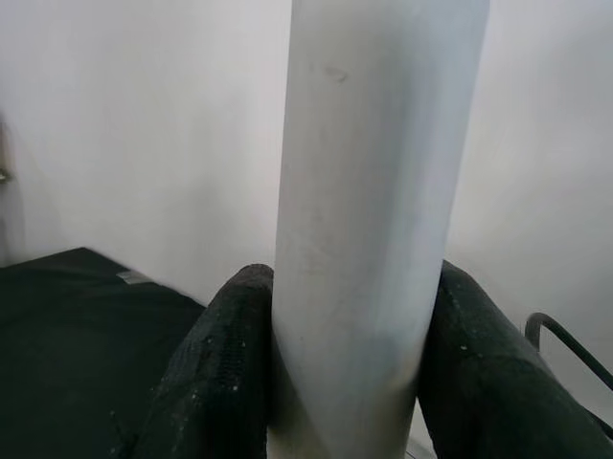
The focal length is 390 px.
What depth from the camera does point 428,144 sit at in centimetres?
5.7

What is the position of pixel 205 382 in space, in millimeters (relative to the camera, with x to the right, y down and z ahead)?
(-15, 22, 56)

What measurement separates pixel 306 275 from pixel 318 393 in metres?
0.021

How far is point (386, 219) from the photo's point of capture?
0.187 ft

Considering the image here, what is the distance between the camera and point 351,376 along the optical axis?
0.064 m

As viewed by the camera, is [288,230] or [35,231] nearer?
[288,230]

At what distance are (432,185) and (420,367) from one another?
35mm

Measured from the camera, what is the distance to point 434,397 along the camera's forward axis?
0.229ft

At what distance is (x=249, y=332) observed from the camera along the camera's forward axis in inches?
2.68

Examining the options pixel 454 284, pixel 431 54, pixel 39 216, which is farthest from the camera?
pixel 39 216

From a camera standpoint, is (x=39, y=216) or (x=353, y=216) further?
(x=39, y=216)

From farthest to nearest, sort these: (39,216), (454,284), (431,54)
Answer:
(39,216), (454,284), (431,54)

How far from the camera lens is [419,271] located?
0.061 m

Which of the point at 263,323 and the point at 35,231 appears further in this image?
the point at 35,231

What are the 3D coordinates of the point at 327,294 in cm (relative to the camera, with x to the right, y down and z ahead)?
(0.3, 1.0, 6.0)

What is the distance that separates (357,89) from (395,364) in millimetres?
44

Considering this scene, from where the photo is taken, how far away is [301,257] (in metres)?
0.062

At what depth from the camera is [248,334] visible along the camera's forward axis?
0.222ft

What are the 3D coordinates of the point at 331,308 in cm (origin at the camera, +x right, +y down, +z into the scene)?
(0.3, 1.2, 6.1)

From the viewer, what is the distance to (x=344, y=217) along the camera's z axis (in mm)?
57
